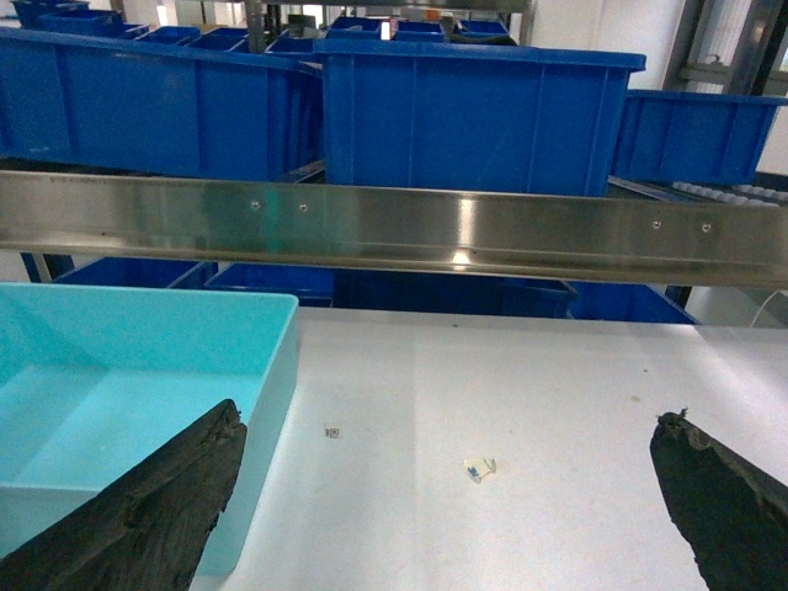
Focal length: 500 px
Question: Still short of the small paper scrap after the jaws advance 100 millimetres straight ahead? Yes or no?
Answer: Yes.

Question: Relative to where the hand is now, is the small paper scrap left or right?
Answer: Right.

